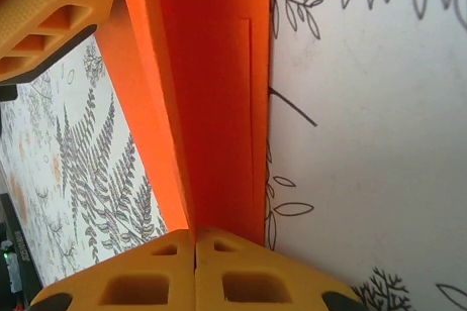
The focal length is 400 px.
is it lined up with the creased strip at (x=213, y=13) within 1 inch or not
(Y/N) N
How far into the scene is the creased strip at (x=213, y=13), counting from the camera? about 3.1 inches
